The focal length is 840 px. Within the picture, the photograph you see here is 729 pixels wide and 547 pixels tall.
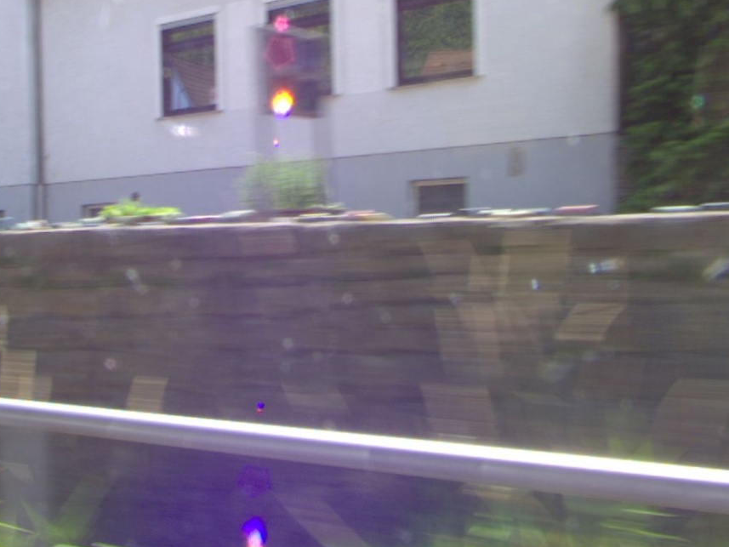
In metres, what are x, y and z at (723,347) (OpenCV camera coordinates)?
(1.63, 0.33, 4.08)

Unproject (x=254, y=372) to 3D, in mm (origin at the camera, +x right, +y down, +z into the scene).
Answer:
(-543, 468, 4071)

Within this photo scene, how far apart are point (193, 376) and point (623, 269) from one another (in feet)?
6.90

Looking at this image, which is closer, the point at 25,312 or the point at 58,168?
the point at 25,312

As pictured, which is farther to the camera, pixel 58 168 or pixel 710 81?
pixel 58 168

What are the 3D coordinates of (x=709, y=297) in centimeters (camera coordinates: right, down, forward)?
(156, 10, 406)

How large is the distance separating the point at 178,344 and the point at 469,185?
10.1m

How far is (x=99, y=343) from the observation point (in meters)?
4.09

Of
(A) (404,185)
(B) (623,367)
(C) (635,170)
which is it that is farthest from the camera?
(A) (404,185)

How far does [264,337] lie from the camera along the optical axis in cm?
408

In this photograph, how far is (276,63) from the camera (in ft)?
16.4

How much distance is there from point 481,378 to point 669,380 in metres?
0.87

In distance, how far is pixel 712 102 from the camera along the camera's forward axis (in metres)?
11.9

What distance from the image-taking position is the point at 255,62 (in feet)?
16.0

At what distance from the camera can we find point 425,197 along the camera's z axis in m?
14.2

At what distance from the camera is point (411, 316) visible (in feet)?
13.3

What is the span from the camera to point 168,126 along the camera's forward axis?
16270 millimetres

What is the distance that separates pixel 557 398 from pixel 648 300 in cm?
61

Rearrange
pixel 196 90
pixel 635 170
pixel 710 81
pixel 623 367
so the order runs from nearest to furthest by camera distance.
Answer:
pixel 623 367 → pixel 710 81 → pixel 635 170 → pixel 196 90

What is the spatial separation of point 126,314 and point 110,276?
7.9 inches

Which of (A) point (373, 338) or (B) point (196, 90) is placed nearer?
(A) point (373, 338)

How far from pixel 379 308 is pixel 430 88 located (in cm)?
1040

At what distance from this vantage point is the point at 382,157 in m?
14.4
